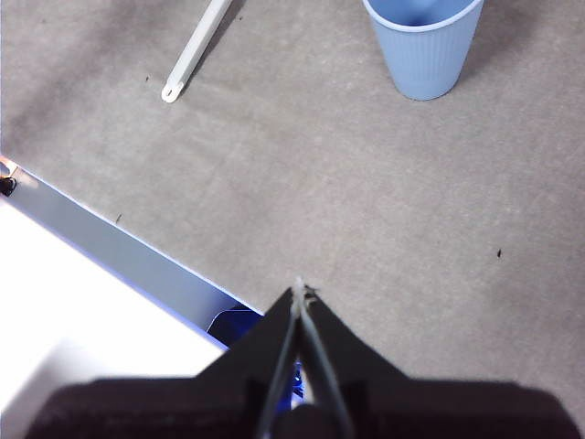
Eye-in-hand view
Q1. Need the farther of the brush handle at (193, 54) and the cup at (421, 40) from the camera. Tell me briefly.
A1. I think the brush handle.

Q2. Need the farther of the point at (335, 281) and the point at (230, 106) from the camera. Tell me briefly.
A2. I think the point at (230, 106).

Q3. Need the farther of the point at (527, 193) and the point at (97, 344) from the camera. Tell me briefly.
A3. I think the point at (97, 344).

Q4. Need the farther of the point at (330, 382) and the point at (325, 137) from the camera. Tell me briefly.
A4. I think the point at (325, 137).

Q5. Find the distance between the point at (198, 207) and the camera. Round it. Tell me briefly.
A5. The camera is 40 cm from the point at (198, 207).

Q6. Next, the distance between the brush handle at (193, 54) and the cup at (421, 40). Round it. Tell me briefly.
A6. Approximately 26 cm.

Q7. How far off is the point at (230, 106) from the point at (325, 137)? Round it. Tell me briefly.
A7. Straight line: 11 cm.

